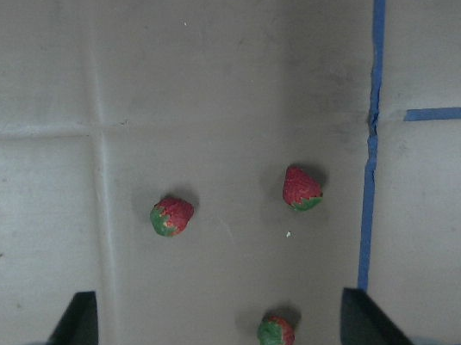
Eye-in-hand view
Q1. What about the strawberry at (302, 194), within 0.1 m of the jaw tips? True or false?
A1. False.

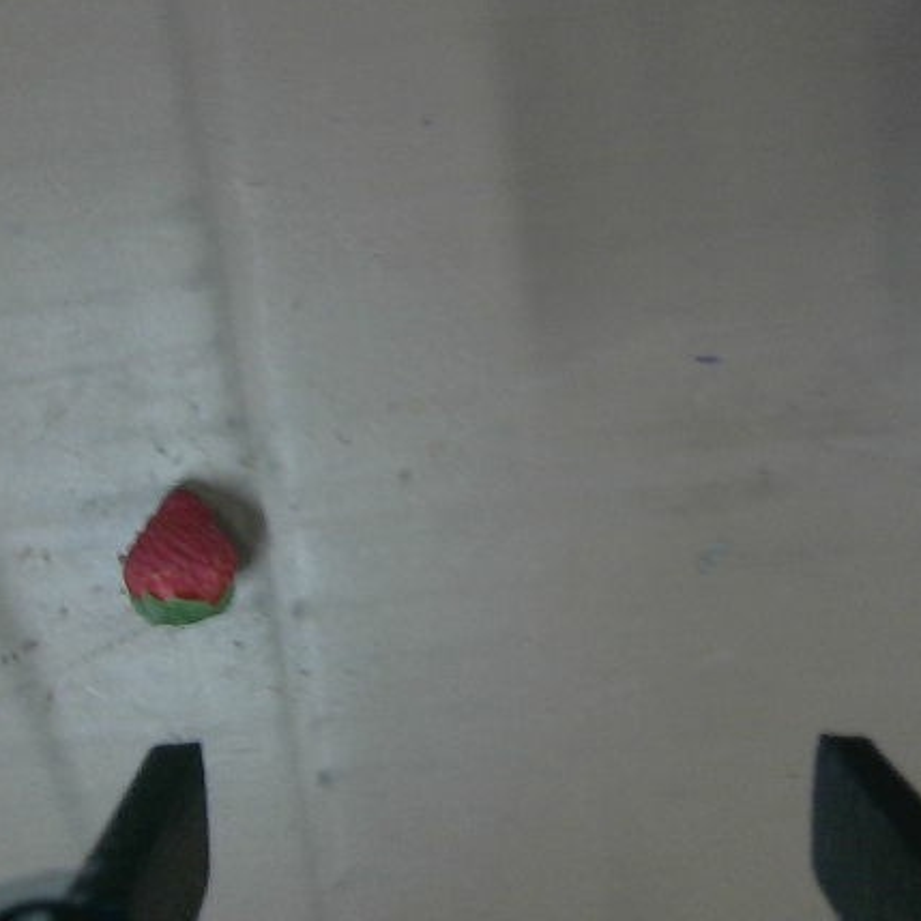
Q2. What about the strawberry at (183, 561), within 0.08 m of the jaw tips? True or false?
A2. False.

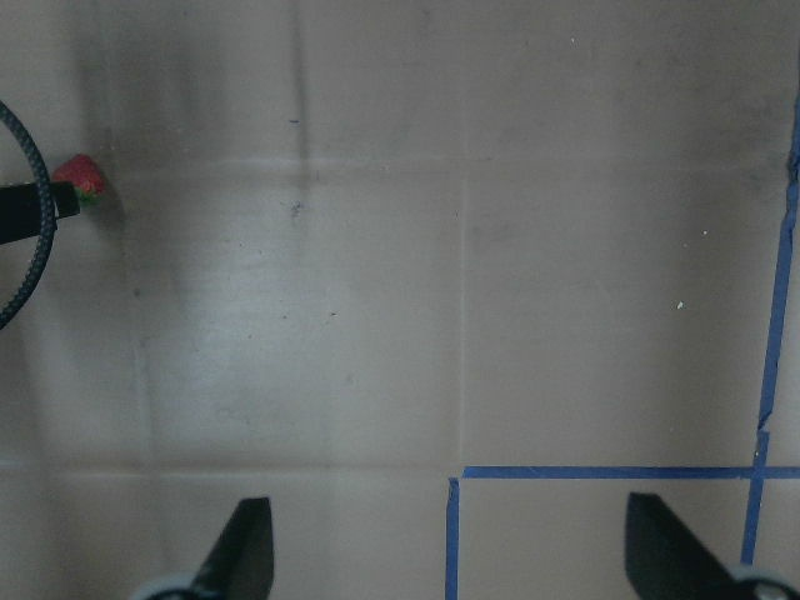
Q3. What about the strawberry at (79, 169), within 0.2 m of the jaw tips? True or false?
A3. False.

